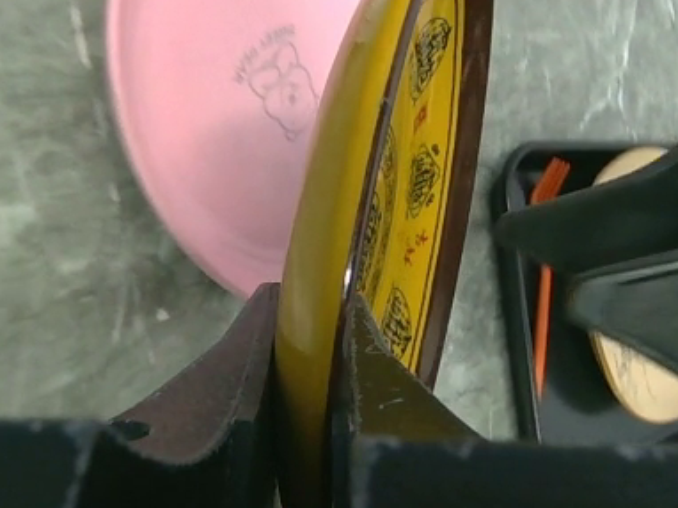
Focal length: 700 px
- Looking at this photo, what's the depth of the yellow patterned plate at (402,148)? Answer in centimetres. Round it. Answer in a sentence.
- Seen from the camera, the yellow patterned plate at (402,148) lies at a depth of 18 cm.
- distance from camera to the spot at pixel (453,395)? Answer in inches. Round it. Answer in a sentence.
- The distance between the lens and the spot at pixel (453,395) is 16 in.
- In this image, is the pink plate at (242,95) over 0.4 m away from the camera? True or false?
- False
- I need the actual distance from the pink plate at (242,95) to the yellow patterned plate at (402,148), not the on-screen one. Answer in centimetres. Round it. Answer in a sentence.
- The Euclidean distance from the pink plate at (242,95) to the yellow patterned plate at (402,148) measures 12 cm.
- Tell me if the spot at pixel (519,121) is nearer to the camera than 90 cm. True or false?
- True
